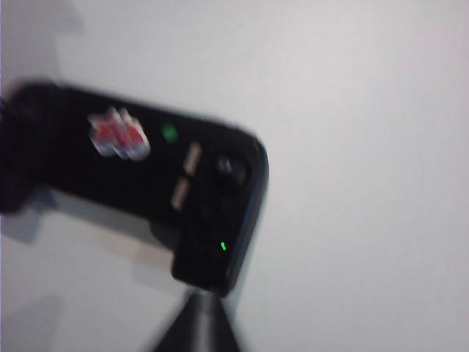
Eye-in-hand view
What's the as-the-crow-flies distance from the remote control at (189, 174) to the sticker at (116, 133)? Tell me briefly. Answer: The straight-line distance between the remote control at (189, 174) and the sticker at (116, 133) is 6.2 centimetres.
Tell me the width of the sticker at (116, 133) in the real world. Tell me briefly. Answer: To grasp the sticker at (116, 133), the gripper must open about 3.6 centimetres.
